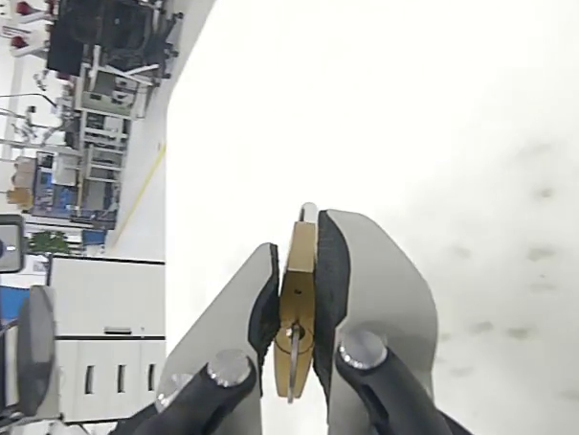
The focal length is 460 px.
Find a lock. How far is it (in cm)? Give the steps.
Position in the image: (291, 298)
Edge pixels: (286, 397), (309, 223)
Span in the image = sqrt((309 - 286)^2 + (397 - 223)^2) = 176 px
Actual span: about 4.6 cm
Distance from the camera = focal length * actual span / span in the image = 460 * 4.6 / 176 = 12.0 cm
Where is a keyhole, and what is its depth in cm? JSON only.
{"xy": [295, 338], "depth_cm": 11.5}
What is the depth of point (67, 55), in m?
4.113
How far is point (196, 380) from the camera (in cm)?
8.4
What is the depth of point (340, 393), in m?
0.085
